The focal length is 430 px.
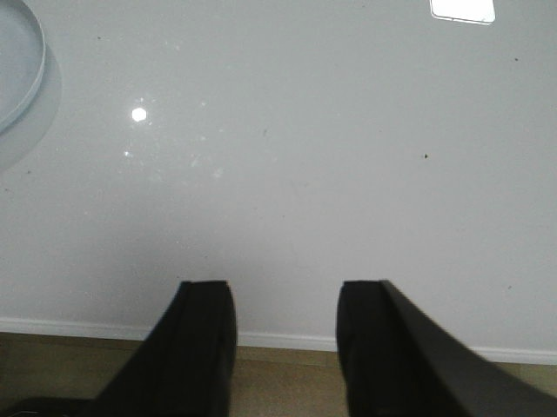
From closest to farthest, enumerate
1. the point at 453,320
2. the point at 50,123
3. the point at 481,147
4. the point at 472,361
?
1. the point at 472,361
2. the point at 453,320
3. the point at 50,123
4. the point at 481,147

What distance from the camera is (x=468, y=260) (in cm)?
36.7

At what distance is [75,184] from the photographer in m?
0.358

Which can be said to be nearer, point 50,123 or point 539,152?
point 50,123

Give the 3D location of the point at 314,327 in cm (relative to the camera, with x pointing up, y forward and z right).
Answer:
(-10.1, 33.5, 3.0)

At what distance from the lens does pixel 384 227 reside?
1.218ft

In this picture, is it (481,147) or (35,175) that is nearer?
(35,175)

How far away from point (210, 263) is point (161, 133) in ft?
0.417

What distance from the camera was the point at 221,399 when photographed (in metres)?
0.087

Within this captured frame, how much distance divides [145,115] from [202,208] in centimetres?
10.3

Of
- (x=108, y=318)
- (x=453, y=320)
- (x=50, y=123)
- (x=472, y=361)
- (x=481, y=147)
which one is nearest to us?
(x=472, y=361)

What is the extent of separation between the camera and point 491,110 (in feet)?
1.402

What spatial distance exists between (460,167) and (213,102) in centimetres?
23.8

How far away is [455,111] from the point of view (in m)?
0.423

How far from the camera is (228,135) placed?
1.276 feet

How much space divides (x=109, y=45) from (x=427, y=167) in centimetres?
32.1

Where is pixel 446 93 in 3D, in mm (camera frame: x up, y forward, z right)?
(105, 430, 171)

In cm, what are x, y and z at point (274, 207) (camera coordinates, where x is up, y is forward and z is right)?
(-0.8, 36.8, -0.1)

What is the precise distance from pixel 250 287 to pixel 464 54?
330mm

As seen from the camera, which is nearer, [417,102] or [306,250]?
[306,250]

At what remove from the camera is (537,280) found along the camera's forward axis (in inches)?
14.44

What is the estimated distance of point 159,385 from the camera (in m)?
0.078

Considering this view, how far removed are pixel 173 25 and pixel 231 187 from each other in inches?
7.16
